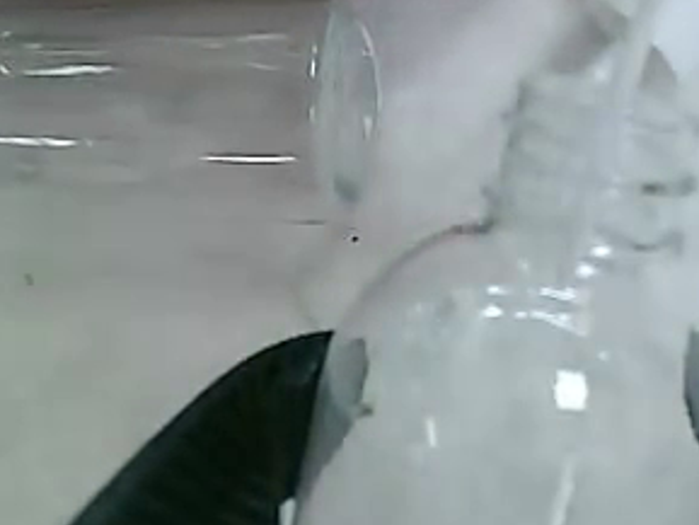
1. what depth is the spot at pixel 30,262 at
9.0 in
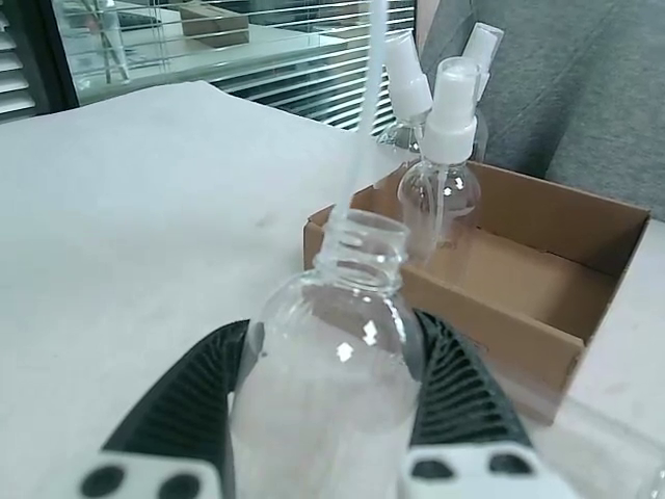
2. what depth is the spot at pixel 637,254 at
13.5 in
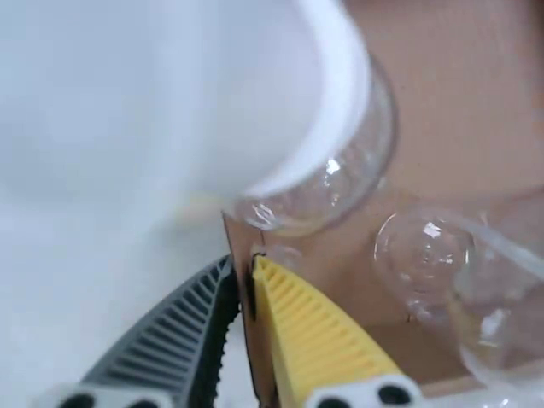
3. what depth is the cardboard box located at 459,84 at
5.8 in
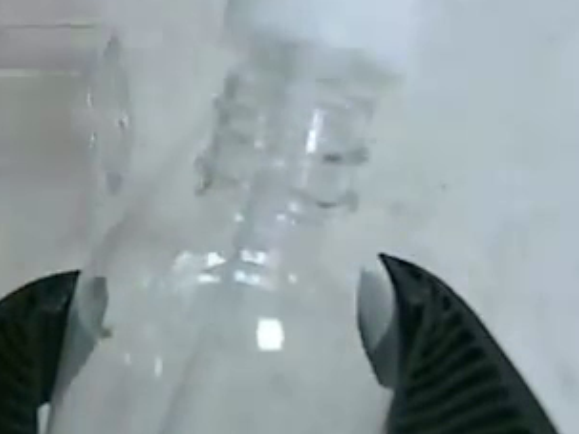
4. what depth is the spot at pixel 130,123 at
8.6 in
